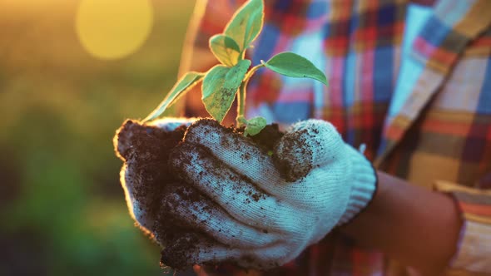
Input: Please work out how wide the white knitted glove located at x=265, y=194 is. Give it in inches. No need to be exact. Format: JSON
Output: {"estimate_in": 4}
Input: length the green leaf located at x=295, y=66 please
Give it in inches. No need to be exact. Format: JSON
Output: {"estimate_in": 2}
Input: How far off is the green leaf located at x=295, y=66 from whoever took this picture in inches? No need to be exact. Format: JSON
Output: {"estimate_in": 18}
